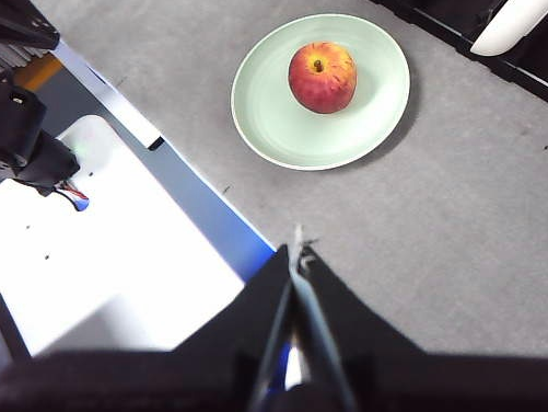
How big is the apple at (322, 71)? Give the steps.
Physical size ≈ 7.4 cm
Opposite edges: (322, 42), (322, 113)
Apparent size = 113 - 42 = 71 px
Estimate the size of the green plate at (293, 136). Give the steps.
Physical size ≈ 19.7 cm
Opposite edges: (232, 92), (408, 92)
Apparent size = 408 - 232 = 176 px
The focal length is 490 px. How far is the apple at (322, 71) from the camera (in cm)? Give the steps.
Distance from the camera = focal length · physical size / apparent size = 490 · 7.4 / 71 = 51.1 cm
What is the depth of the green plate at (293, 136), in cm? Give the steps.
Distance from the camera = focal length · physical size / apparent size = 490 · 19.7 / 176 = 54.8 cm
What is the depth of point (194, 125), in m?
0.588
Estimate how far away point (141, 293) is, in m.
0.512
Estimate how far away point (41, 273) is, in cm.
54.5
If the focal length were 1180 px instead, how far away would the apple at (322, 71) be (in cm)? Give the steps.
Distance from the camera = focal length · physical size / apparent size = 1180 · 7.4 / 71 = 123.0 cm
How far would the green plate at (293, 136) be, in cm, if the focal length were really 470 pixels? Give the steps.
Distance from the camera = focal length · physical size / apparent size = 470 · 19.7 / 176 = 52.6 cm
